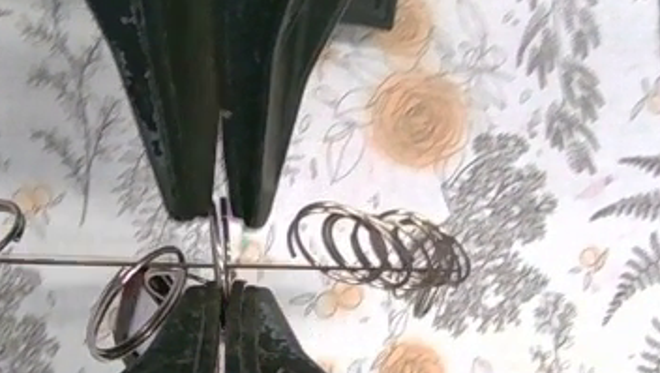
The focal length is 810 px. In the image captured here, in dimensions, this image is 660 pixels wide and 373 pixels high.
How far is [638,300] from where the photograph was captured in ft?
1.137

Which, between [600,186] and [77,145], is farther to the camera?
[600,186]

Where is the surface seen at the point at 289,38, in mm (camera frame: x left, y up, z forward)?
(6, 22, 121)

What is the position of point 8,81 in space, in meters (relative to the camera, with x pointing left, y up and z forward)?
(0.131, 0.043, 0.318)

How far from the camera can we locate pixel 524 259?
341mm

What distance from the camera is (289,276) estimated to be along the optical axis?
326 mm

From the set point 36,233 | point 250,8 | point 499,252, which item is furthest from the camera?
point 499,252

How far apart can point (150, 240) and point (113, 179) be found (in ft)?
0.096

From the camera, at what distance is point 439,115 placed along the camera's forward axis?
34.3cm

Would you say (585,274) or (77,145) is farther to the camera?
(585,274)

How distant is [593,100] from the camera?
354mm

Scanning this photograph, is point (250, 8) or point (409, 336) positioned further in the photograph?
point (409, 336)

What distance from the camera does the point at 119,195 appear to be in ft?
1.048

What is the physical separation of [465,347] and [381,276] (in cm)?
4.5

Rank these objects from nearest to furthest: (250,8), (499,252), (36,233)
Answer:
(250,8)
(36,233)
(499,252)

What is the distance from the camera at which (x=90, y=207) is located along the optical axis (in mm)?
317

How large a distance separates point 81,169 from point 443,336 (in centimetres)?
16.2

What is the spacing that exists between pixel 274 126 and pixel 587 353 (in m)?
0.251

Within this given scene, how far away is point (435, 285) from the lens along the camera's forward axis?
13.14 inches

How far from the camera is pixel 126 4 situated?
0.385ft

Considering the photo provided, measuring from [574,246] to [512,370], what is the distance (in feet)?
0.189

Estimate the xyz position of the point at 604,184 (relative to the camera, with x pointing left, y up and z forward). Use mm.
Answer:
(-114, 1, 350)

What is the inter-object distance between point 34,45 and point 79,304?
108mm
